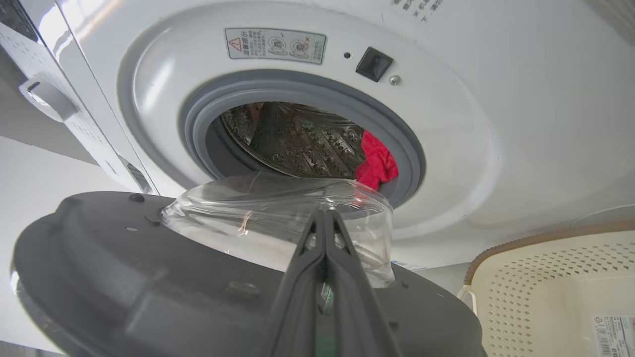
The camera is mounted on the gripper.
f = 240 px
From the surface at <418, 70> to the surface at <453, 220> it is 254 millimetres.
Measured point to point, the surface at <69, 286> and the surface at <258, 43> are 199 millimetres apart.
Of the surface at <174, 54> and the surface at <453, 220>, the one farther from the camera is the surface at <453, 220>.
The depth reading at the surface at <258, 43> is 188 millimetres.
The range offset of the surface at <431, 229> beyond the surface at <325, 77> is 200 millimetres.
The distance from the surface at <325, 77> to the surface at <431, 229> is 313 millimetres.
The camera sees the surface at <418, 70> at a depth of 186 millimetres.
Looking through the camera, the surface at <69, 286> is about 125 millimetres away.
